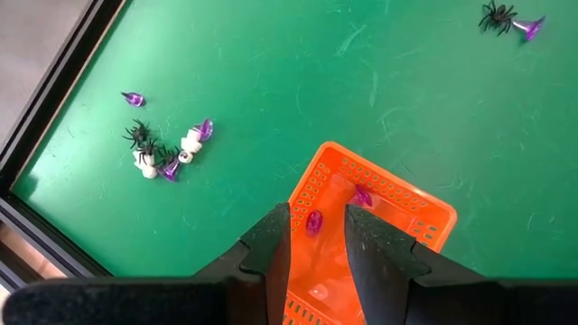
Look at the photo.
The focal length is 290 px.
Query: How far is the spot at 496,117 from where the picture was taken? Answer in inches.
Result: It's roughly 10.4 in from the lens.
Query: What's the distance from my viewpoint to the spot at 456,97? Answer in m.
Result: It's 0.272 m away.
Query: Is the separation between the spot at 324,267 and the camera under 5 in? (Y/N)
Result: N
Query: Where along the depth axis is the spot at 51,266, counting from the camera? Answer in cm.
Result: Close to 33.0 cm.
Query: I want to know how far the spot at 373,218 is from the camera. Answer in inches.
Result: Approximately 3.6 in.
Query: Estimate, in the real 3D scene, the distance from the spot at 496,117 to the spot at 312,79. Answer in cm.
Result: It's about 17.4 cm.
